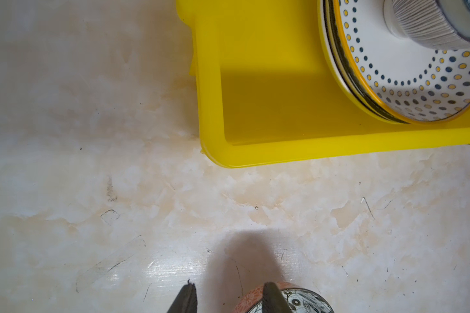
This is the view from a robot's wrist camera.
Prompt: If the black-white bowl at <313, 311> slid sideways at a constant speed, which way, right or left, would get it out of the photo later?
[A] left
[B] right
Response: [A]

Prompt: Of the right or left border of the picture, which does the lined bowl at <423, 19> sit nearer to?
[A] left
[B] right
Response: [B]

